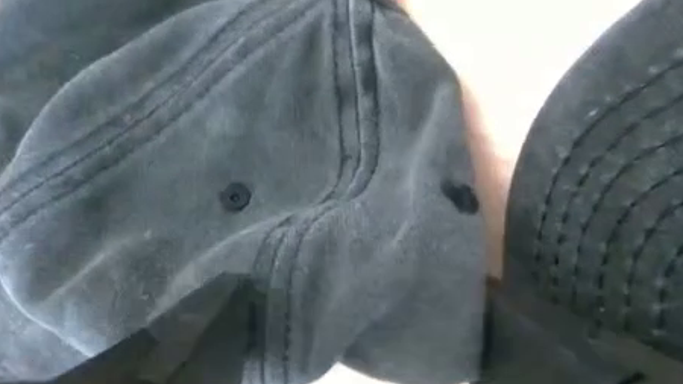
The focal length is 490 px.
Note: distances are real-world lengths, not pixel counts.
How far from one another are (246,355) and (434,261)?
4.2 cm

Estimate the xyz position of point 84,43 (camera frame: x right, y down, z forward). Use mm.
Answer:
(-74, -43, 137)

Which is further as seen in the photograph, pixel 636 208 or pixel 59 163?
pixel 59 163

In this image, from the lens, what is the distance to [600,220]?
0.098 meters

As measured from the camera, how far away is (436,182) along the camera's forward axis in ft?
0.348

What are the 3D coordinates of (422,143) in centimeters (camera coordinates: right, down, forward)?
(1.8, -1.1, 11.2)

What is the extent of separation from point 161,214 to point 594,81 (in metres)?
0.101

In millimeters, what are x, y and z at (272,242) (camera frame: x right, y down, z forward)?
(-15, 11, 104)

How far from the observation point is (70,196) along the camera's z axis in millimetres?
123

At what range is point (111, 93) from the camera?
0.128m

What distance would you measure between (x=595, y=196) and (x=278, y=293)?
0.211 feet

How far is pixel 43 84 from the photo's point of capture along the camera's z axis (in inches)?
5.43

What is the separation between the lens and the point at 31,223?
0.399 ft

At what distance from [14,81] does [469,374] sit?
0.143 meters

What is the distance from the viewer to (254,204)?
0.121 metres

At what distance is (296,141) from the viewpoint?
12.3cm

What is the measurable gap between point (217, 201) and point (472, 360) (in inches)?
2.73

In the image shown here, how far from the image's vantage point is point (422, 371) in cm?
9.9

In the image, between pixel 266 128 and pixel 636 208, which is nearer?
pixel 636 208

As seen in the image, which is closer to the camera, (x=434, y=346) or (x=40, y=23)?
(x=434, y=346)

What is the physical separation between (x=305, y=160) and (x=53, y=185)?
0.219ft
